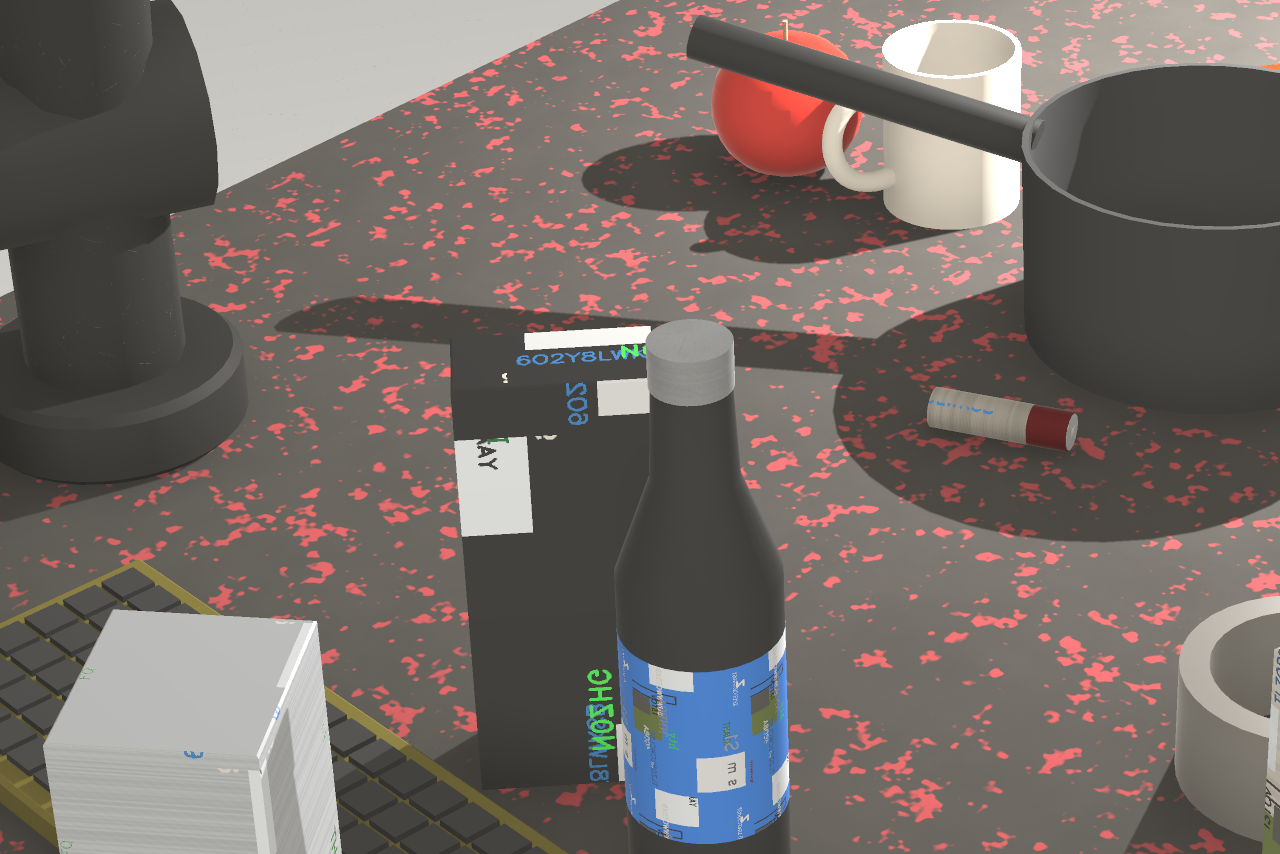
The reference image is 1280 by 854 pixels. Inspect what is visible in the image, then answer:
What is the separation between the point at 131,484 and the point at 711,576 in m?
0.44

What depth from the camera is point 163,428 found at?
5.185ft

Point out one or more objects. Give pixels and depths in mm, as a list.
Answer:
- battery (1002, 419): 1578 mm
- box (548, 542): 1325 mm

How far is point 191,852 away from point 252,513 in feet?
1.58

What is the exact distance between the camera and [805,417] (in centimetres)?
161.4

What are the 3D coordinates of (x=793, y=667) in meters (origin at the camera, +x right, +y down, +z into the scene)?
(0.062, 0.097, 1.445)

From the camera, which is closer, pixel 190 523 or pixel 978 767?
pixel 978 767

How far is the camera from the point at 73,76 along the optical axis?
150.2cm

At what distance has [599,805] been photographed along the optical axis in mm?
1371

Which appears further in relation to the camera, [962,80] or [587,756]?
[962,80]

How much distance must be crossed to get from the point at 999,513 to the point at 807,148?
0.31 metres

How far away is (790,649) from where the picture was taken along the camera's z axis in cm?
145.6

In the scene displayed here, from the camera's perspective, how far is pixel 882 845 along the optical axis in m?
1.34

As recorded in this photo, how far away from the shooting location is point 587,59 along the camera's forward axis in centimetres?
195.2

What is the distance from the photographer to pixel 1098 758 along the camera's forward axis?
1.38 metres

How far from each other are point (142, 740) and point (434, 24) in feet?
10.52

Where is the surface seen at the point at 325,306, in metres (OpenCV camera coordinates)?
(-0.152, -0.058, 1.723)

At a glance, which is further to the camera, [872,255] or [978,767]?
[872,255]
